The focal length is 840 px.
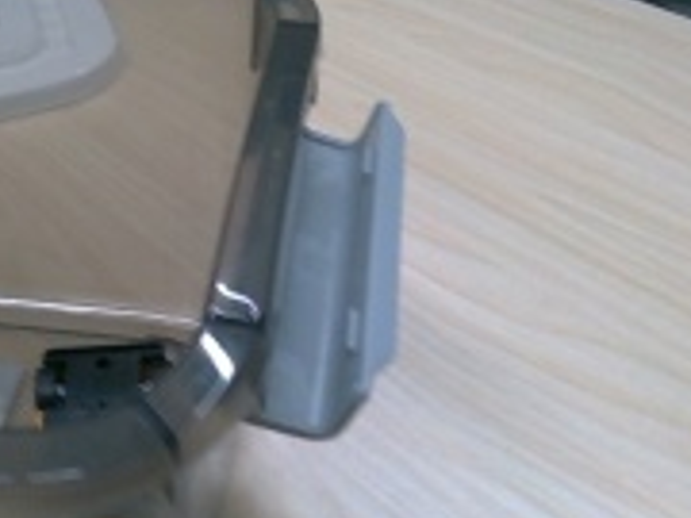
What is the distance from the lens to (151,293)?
0.978 ft

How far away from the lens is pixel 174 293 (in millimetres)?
296

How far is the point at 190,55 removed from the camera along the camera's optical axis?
232 mm

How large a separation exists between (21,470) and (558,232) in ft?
0.898

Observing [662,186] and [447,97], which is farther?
[447,97]

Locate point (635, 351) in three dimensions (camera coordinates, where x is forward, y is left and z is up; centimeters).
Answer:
(30.7, -9.9, -3.2)

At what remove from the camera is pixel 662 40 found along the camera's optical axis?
463 mm

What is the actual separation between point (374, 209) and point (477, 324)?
0.453 feet

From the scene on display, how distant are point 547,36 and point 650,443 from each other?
0.827 ft

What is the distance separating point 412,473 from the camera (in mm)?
263

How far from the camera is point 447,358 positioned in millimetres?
298

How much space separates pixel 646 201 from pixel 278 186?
249 millimetres

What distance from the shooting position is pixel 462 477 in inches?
10.38

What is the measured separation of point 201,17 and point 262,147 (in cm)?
7.4

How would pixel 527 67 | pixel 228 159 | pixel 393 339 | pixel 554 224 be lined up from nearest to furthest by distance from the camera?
1. pixel 393 339
2. pixel 228 159
3. pixel 554 224
4. pixel 527 67

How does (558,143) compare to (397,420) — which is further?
(558,143)

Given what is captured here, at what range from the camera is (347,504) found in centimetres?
25.4

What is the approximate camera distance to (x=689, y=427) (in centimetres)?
28.5

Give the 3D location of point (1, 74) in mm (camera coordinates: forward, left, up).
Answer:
(241, 103, 56)

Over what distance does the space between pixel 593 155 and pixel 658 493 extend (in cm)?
16.8

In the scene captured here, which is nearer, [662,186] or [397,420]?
[397,420]

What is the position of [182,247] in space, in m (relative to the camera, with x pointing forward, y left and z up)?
(0.281, 0.056, 0.004)

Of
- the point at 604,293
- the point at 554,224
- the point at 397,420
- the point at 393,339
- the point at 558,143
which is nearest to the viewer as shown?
the point at 393,339
